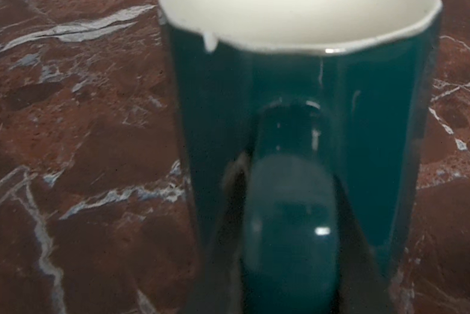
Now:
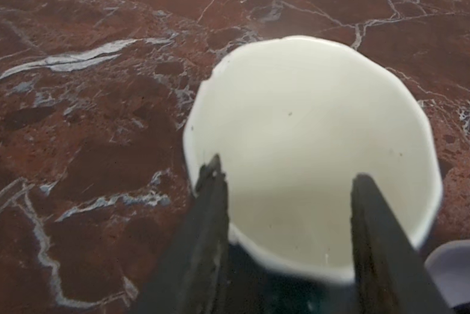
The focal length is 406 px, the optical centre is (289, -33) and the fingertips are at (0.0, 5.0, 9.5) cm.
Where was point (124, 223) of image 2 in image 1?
[139, 223]
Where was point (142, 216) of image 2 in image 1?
[160, 214]
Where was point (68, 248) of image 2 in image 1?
[74, 252]
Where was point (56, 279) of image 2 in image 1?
[58, 291]
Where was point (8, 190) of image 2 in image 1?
[8, 181]
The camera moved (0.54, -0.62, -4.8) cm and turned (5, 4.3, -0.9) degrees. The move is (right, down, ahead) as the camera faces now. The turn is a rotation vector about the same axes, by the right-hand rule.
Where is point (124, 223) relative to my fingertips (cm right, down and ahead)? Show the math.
Same point in image 1: (139, 223)
Lens distortion: small
With the camera's turn undone = (139, 223) rotated by (-5, -4.3, 0.9) degrees = (88, 282)
Disparity in y = 282 - 223 = 59 px
Pixels from centre = 282 - (-33) = 315 px
Depth = (focal length * move down - pixels from centre * move ahead) / disparity = (406 * (-0.62) - 315 * (-4.8)) / 59 = (-251.72 - (-1512)) / 59 = 1260.28 / 59 = 21.4 cm
Right of the camera ~ -8.7 cm
Down from the camera ~ 12.7 cm
Offset = (right, down, depth) - fingertips = (-8.7, 12.7, 21.4) - (0.0, 5.0, 9.5) = (-8.7, 7.7, 11.9) cm
Between the fingers? no
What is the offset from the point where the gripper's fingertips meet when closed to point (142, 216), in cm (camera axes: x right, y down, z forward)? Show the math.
Same point in image 1: (160, 214)
Lens distortion: small
With the camera's turn undone = (160, 214) rotated by (-5, -4.3, 0.9) degrees = (112, 271)
Disparity in y = 271 - 216 = 55 px
Pixels from centre = 271 - (-33) = 304 px
Depth = (focal length * move down - pixels from centre * move ahead) / disparity = (406 * (-0.62) - 304 * (-4.8)) / 55 = (-251.72 - (-1459.2)) / 55 = 1207.48 / 55 = 22.0 cm
Right of the camera ~ -8.0 cm
Down from the camera ~ 12.7 cm
Offset = (right, down, depth) - fingertips = (-8.0, 12.7, 22.0) - (0.0, 5.0, 9.5) = (-8.0, 7.7, 12.5) cm
Between the fingers? no
